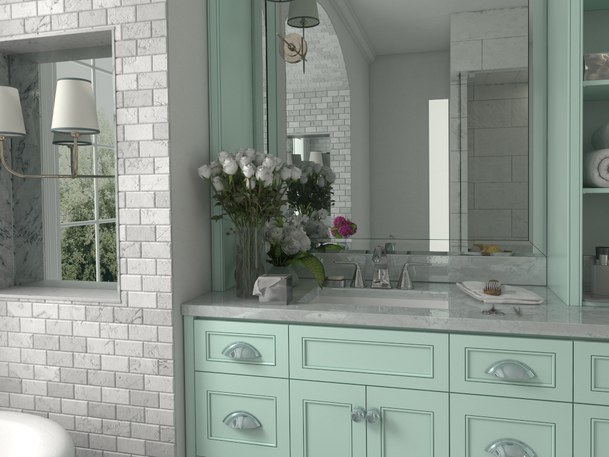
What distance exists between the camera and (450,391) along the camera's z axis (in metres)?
1.89

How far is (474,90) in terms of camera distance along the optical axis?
252 centimetres

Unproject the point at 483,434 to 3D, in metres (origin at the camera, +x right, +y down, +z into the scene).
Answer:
(0.63, 0.81, 1.87)

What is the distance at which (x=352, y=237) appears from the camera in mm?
2691

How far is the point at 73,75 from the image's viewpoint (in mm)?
2378

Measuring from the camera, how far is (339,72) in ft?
8.79

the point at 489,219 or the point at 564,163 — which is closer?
the point at 564,163

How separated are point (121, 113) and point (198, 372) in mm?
1089

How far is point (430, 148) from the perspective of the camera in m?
2.58

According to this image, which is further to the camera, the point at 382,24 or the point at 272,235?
the point at 382,24

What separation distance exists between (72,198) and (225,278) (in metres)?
0.78

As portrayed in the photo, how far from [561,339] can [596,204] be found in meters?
0.88

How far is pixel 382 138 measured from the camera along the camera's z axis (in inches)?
104

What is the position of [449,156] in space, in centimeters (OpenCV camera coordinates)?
(70, -24, 255)

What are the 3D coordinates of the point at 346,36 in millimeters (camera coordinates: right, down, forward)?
(212, -862, 2667)

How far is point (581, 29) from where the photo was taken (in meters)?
2.00

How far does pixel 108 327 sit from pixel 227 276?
0.56 meters

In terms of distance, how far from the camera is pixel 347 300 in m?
2.47

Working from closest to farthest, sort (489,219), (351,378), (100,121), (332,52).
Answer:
(351,378) → (100,121) → (489,219) → (332,52)

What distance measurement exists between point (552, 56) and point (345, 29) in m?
0.98

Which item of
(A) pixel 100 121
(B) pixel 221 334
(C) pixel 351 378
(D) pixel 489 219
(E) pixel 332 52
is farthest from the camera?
(E) pixel 332 52

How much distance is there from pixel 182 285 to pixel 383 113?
4.21 ft

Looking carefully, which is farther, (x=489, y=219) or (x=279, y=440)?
(x=489, y=219)
